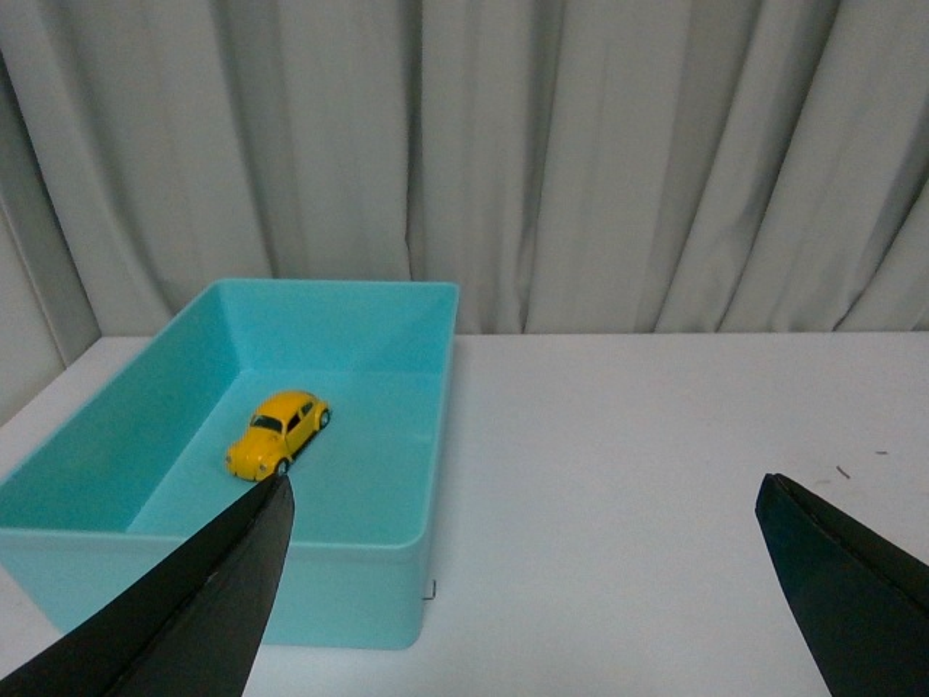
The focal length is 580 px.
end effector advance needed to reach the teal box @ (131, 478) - 24.7cm.
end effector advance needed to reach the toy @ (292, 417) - 29.7cm.
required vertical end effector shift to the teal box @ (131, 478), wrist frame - Down: 22.2cm.
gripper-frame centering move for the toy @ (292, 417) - Left: 14.4cm / down: 20.2cm.
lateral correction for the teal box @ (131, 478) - Left.
